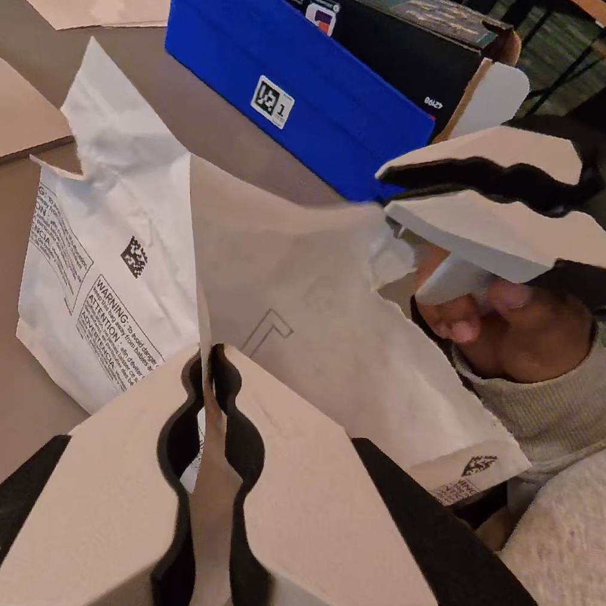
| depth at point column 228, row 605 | 22.0 cm |
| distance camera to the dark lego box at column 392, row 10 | 48.1 cm |
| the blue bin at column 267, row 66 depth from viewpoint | 48.6 cm |
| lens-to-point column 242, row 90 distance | 51.2 cm |
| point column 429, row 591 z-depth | 6.5 cm |
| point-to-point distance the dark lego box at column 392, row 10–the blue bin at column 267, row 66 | 11.0 cm |
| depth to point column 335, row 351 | 19.3 cm |
